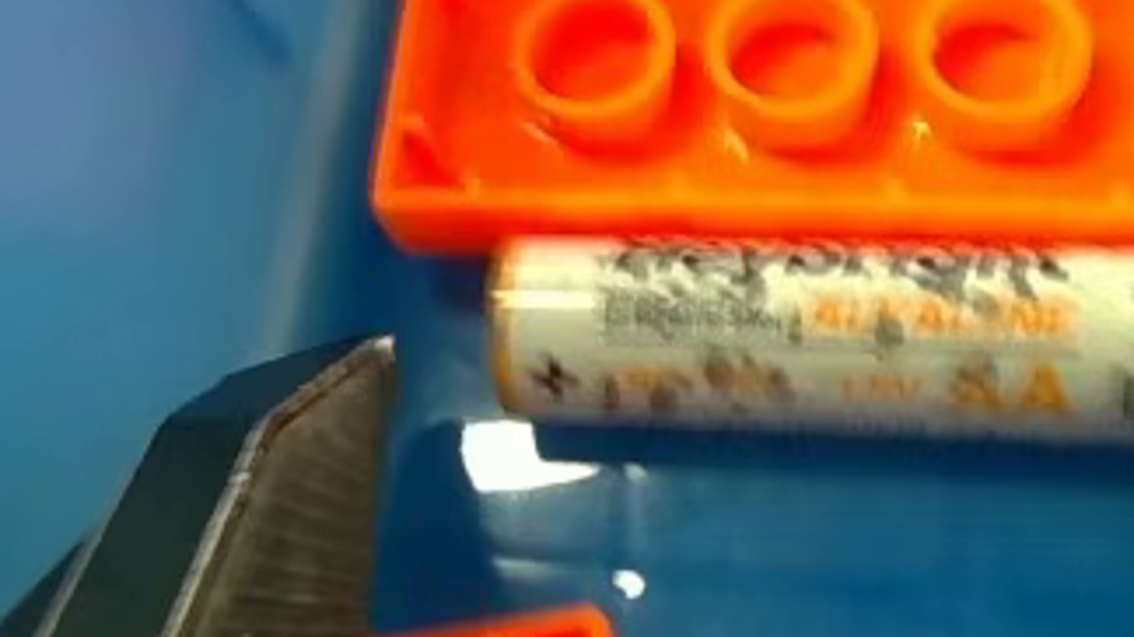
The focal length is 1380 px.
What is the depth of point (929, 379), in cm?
10.3
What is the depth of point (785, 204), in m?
0.106
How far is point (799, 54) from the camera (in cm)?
11.1
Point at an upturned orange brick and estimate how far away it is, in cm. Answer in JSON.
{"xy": [799, 99], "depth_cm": 11.1}
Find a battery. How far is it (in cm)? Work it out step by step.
Position in the image: (827, 334)
Edge pixels: (830, 431), (834, 249)
Size in pixels = sqrt((834 - 830)**2 + (431 - 249)**2) = 182 px
Physical size ~ 1.4 cm
Depth = focal length * physical size / size in pixels = 1380 * 1.4 / 182 = 10.6 cm
